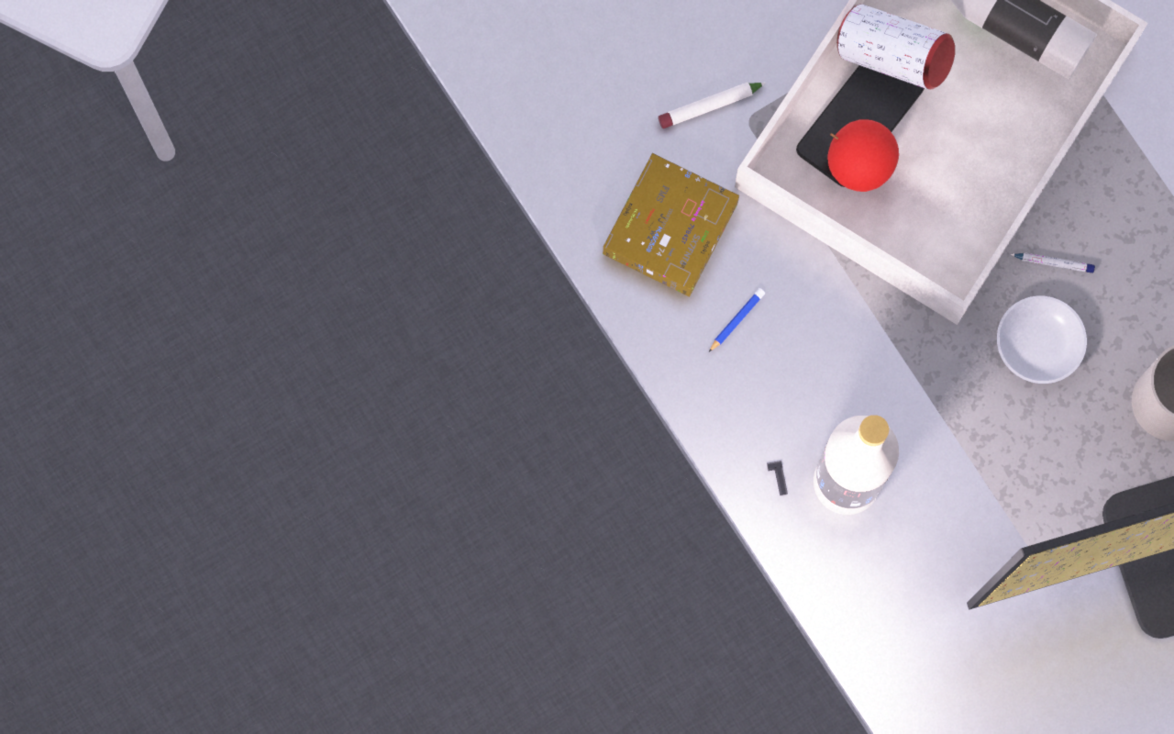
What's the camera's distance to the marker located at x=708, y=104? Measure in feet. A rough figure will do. 11
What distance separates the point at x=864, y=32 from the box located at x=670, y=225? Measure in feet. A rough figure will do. 1
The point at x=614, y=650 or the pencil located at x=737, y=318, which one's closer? pencil located at x=737, y=318
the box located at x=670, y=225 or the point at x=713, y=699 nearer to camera box located at x=670, y=225
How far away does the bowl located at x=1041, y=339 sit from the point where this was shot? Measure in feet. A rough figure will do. 11
